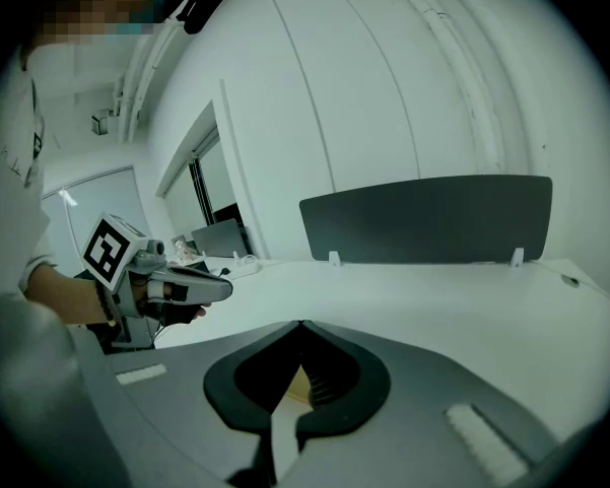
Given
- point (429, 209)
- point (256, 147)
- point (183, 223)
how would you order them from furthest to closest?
point (183, 223), point (256, 147), point (429, 209)

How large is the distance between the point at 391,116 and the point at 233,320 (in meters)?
0.80

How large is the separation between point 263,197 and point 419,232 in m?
0.68

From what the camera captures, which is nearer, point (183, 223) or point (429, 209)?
point (429, 209)

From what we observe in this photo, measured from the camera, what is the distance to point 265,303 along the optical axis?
43.6cm

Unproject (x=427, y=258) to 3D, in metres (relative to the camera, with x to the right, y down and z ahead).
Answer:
(0.362, 0.040, 0.384)

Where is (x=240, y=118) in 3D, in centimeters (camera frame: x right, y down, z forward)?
(-33.2, -65.6, 63.0)

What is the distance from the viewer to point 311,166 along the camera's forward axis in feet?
1.88

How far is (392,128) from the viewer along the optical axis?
391 millimetres

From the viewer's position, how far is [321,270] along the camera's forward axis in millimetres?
550

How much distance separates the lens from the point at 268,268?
0.68 metres

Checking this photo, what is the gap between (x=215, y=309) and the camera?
453mm

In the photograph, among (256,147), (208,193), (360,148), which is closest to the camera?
(360,148)

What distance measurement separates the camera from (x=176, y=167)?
1313mm

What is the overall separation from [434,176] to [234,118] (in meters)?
0.94

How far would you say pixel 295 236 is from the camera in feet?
2.43

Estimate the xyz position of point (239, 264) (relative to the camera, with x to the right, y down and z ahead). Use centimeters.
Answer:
(-31.9, 9.8, 70.3)

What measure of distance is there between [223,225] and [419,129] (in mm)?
1016

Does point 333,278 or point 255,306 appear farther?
point 333,278

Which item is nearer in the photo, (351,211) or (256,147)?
(351,211)

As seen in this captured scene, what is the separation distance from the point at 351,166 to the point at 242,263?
0.63 meters

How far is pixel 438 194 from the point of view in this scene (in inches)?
12.09

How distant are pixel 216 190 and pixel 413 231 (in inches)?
56.52
